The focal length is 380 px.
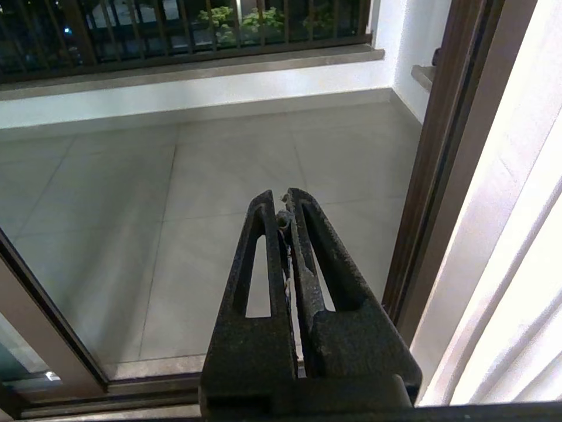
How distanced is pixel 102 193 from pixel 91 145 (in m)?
0.374

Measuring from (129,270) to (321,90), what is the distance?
1.350 metres

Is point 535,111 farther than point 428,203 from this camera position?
No

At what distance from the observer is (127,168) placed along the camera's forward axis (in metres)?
1.573

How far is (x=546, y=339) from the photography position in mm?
459

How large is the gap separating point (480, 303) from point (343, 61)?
1.628 m

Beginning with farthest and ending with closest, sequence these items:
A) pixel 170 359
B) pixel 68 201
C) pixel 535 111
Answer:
pixel 68 201
pixel 170 359
pixel 535 111

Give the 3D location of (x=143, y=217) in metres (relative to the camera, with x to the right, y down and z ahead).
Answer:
(-0.510, 0.023, 1.358)

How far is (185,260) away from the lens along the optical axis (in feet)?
4.014

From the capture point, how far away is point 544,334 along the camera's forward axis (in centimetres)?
45.8

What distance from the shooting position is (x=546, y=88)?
0.363m

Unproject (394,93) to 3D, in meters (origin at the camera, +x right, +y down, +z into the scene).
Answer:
(0.587, -0.611, 2.009)

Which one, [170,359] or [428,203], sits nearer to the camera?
[428,203]

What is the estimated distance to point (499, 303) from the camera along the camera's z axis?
0.509m

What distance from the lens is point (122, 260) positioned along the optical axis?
1228mm

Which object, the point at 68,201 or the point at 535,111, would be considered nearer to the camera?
the point at 535,111

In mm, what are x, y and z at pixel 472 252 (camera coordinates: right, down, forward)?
(253, 55, 519)

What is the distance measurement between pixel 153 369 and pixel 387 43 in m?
1.852

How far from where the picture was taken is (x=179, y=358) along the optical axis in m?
1.018

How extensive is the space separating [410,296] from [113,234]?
1056 mm

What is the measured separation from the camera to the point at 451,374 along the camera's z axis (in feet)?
2.143

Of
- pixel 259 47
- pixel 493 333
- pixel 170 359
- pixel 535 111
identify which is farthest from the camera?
pixel 259 47

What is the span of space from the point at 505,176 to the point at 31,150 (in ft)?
6.366
